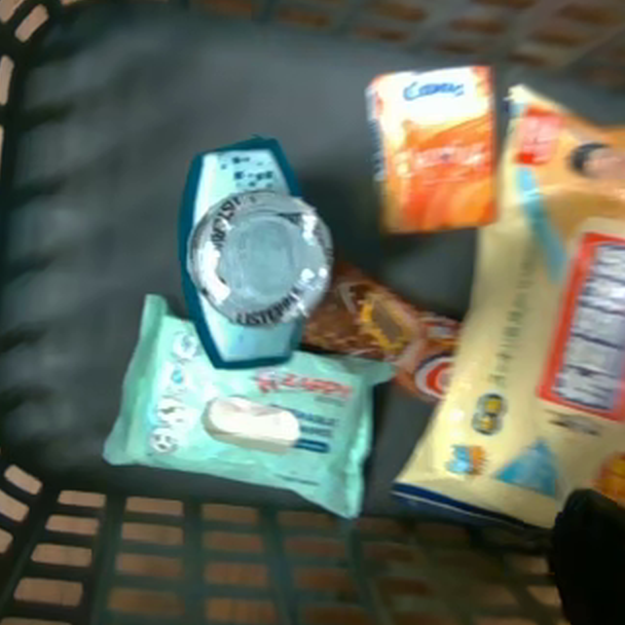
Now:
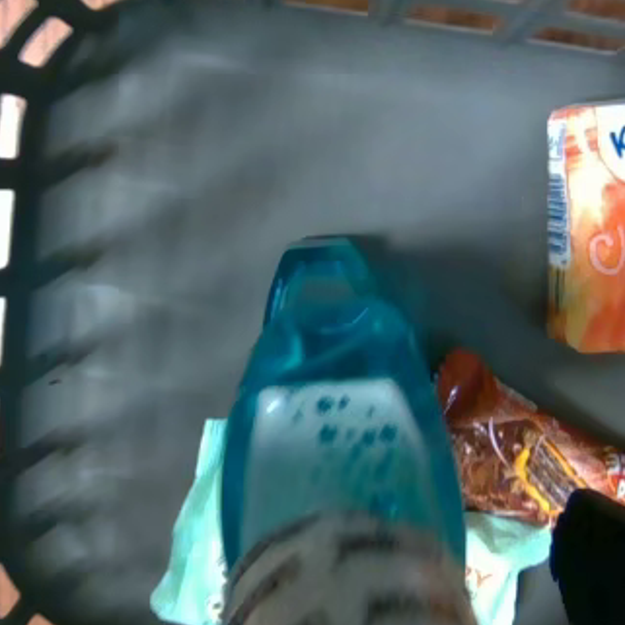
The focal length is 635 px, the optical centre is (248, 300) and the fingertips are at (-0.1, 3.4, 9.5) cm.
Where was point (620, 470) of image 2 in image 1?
[430, 318]
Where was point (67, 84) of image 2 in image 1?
[40, 57]
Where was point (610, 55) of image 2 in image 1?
[400, 44]
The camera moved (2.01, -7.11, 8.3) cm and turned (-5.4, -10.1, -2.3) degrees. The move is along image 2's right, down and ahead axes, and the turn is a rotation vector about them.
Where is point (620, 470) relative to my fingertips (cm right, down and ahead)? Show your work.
Match in image 1: (430, 318)
Lens distortion: small
Without the rotation = (430, 318) rotated by (5.4, 10.1, 2.3) degrees = (560, 267)
Shift in y = 267 - 470 = -203 px
Pixels from centre = 267 - 300 = -33 px
Depth = (focal length * move down - pixels from centre * move ahead) / shift = (635 * (-7.11) - (-33) * 8.3) / (-203) = (-4514.85 - (-273.9)) / (-203) = -4240.95 / (-203) = 20.9 cm
Right of the camera ~ 12.4 cm
Down from the camera ~ 5.6 cm
From the fingertips = (right, down, depth) - fingertips = (12.4, 5.6, 20.9) - (-0.1, 3.4, 9.5) = (12.5, 2.2, 11.4) cm
Between the fingers? no
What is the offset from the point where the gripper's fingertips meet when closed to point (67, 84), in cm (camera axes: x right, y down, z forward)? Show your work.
Match in image 1: (40, 57)
Lens distortion: small
Without the rotation = (40, 57) rotated by (5.4, 10.1, 2.3) degrees = (163, -9)
Shift in x = 163 - 67 = 96 px
Pixels from centre = 163 - 248 = -85 px
Depth = (focal length * move right - pixels from centre * move ahead) / shift = (635 * 2.01 - (-85) * 8.3) / 96 = (1276.35 - (-705.5)) / 96 = 1981.85 / 96 = 20.6 cm
Right of the camera = (x - centre x) * depth / focal length = (67 - 248) * 20.6 / 635 = -5.9 cm
Down from the camera = (y - centre y) * depth / focal length = (84 - 300) * 20.6 / 635 = -7.0 cm
From the fingertips = (right, down, depth) - fingertips = (-5.9, -7.0, 20.6) - (-0.1, 3.4, 9.5) = (-5.8, -10.4, 11.1) cm
Between the fingers? no
